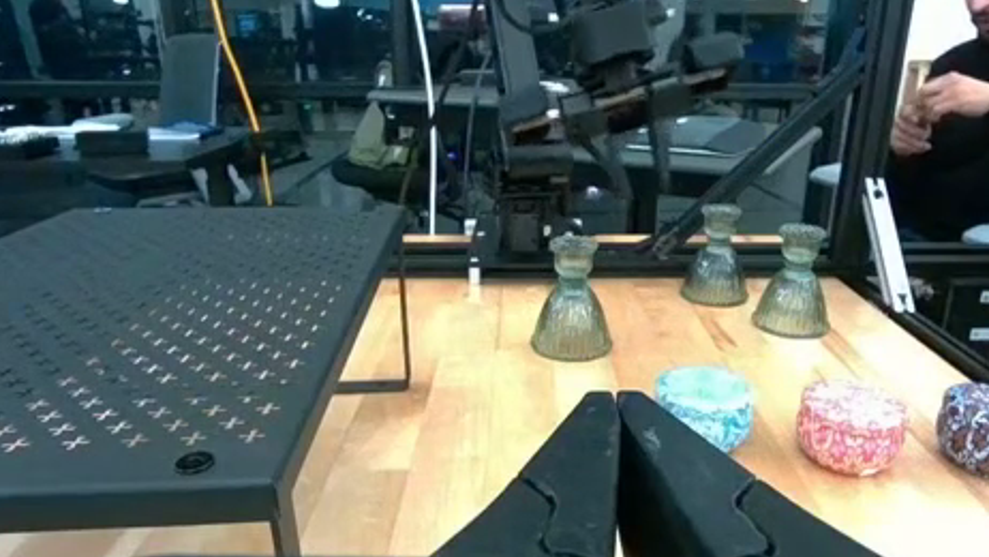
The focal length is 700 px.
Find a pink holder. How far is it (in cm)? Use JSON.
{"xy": [850, 418], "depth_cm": 41.3}
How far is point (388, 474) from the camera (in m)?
0.417
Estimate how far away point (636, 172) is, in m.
1.100
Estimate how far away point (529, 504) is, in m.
0.068
